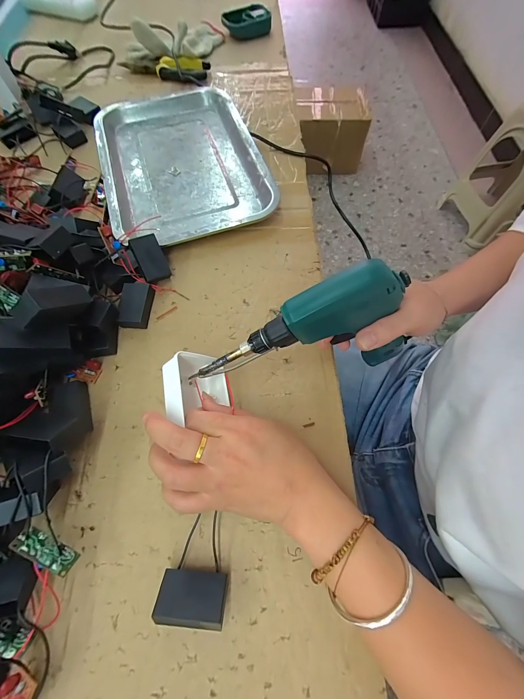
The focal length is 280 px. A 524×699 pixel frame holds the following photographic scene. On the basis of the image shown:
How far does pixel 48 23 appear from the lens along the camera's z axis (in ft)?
2.044

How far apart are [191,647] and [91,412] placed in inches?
8.11

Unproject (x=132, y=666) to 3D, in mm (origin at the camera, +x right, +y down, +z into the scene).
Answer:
(-94, 228, 203)

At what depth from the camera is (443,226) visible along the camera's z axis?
4.909 feet

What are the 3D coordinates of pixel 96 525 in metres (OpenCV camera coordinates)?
(-0.140, 0.149, 0.238)

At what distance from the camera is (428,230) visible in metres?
1.472

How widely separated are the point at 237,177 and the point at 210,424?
354 millimetres

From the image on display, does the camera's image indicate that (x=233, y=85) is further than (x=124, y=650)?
Yes

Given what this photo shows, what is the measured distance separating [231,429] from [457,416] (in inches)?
6.56

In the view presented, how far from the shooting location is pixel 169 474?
0.623 feet

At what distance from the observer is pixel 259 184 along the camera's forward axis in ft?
1.243

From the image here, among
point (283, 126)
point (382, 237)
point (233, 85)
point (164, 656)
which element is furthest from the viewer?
point (382, 237)

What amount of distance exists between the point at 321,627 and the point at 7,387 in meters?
0.308

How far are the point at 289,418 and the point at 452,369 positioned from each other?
5.67 inches

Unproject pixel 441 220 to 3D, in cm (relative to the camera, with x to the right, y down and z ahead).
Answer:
(96.8, -69.4, 151.3)

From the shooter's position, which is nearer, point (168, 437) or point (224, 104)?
point (168, 437)

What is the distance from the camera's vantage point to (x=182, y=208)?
1.235 feet

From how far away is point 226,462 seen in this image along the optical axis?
193mm

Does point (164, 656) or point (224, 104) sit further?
point (224, 104)

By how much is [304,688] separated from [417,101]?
2972 millimetres

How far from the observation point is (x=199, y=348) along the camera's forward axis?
0.300 m

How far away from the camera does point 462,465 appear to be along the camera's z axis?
18.8cm

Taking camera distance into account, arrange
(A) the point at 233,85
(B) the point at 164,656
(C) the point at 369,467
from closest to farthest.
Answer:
(B) the point at 164,656, (C) the point at 369,467, (A) the point at 233,85
